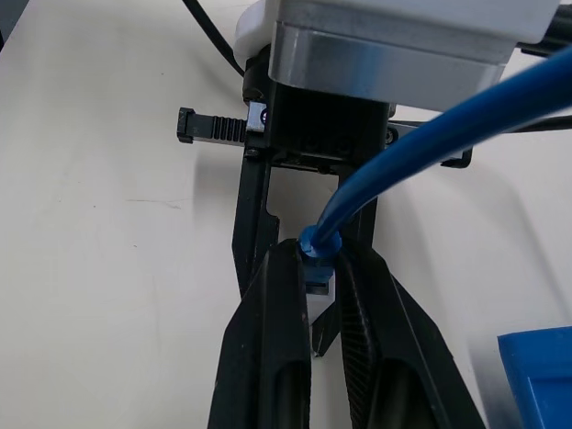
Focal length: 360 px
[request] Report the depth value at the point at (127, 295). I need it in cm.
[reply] Maybe 14.5 cm.
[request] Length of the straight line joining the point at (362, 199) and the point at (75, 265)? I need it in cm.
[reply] Roughly 13.3 cm in a straight line.
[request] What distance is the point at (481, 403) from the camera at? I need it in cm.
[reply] About 14.9 cm.
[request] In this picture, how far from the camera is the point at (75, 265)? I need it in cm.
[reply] It's 14.7 cm away.
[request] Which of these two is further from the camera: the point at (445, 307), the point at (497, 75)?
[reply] I'd go with the point at (445, 307).
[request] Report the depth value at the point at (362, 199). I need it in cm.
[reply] The depth is 6.5 cm.
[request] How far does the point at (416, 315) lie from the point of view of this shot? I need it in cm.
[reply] Approximately 6.8 cm.
